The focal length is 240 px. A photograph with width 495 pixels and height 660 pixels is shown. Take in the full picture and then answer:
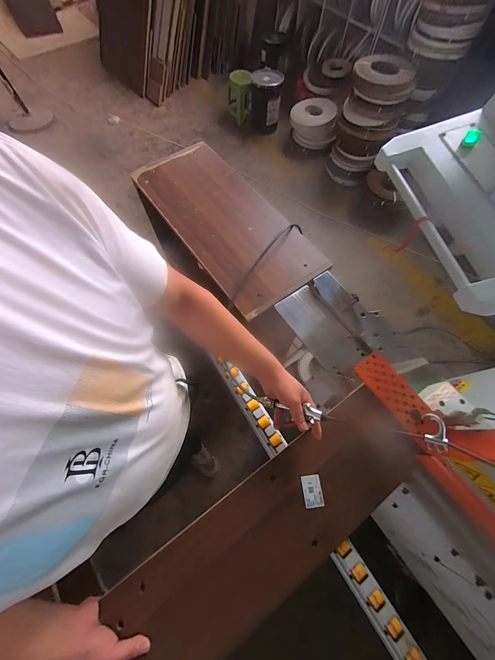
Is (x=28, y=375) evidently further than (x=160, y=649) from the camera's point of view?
No

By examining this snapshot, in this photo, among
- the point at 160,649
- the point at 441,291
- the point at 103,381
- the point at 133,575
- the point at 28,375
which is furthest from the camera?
the point at 441,291

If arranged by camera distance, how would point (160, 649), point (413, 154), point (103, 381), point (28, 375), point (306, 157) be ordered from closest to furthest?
point (28, 375)
point (103, 381)
point (160, 649)
point (413, 154)
point (306, 157)

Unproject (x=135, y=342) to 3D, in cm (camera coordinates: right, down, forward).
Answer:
(-13.1, 1.5, 28.4)

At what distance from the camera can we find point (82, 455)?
0.23 metres

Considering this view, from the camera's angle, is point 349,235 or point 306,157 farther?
point 306,157

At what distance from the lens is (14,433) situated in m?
0.18

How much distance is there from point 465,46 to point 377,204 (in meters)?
1.04

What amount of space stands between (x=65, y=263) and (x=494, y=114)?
93.3 cm

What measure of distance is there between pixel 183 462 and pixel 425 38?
10.396 feet

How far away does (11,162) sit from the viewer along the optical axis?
7.56 inches

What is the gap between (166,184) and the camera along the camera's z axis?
93.1cm

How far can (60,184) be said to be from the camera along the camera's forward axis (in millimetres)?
221

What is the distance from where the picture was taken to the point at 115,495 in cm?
27.2

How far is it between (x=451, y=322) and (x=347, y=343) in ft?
4.64

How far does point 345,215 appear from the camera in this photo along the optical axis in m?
2.08

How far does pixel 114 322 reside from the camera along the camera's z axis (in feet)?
0.85

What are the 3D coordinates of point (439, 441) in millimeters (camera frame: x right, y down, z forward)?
(304, 177, 384)

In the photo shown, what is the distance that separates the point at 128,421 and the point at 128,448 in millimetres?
35

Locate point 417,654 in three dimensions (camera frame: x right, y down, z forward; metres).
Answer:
(0.314, 0.600, 0.449)

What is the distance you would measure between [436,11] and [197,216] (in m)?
2.20

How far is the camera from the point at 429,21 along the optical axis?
157.0 centimetres

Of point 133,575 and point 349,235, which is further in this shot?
point 349,235
